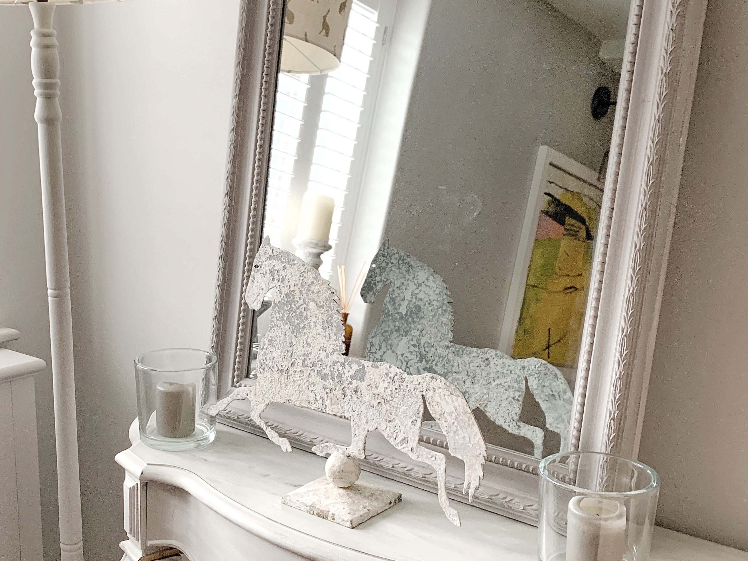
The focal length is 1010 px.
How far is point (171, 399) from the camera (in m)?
1.59
